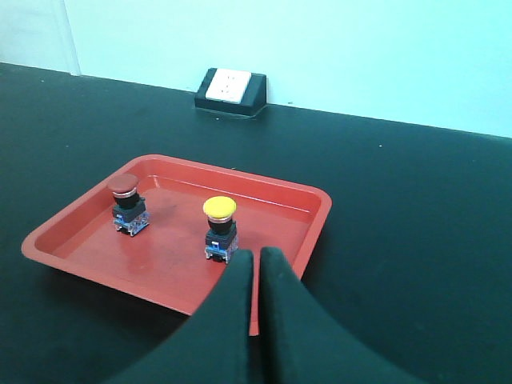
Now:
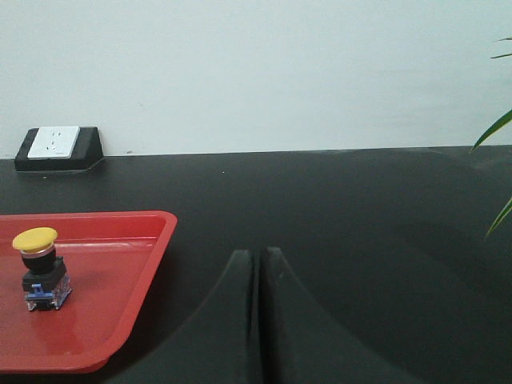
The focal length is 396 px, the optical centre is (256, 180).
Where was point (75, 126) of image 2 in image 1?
[247, 72]
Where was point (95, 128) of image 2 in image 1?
[264, 76]
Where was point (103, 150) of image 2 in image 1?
[267, 96]
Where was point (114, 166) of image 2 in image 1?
[276, 117]
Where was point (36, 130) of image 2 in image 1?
[214, 70]
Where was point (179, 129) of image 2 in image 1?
[343, 88]
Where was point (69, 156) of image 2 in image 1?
[239, 102]
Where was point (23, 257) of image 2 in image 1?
[209, 219]
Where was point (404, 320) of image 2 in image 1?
out of view
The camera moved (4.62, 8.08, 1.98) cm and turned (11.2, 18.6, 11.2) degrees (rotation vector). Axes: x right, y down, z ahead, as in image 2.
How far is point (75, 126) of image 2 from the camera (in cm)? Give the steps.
In image 1: (247, 72)
Lens distortion: small
Corrected for the turn = (247, 72) rotated by (-11.2, -18.6, -11.2) degrees = (101, 164)
Shift in y = 164 - 126 = 38 px
Pixels from centre = 164 - 180 = -16 px
Depth = (focal length · move down - pixels from centre · move ahead) / shift = (396 · 8.08 - (-16) · 1.98) / 38 = (3199.68 - (-31.68)) / 38 = 3231.36 / 38 = 85.0 cm
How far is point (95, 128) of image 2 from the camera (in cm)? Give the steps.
In image 1: (264, 76)
Lens distortion: small
Corrected for the turn = (264, 76) rotated by (-11.2, -18.6, -11.2) degrees = (120, 166)
Shift in y = 166 - 128 = 38 px
Pixels from centre = 166 - 180 = -14 px
Depth = (focal length · move down - pixels from centre · move ahead) / shift = (396 · 8.08 - (-14) · 1.98) / 38 = (3199.68 - (-27.72)) / 38 = 3227.4 / 38 = 84.9 cm
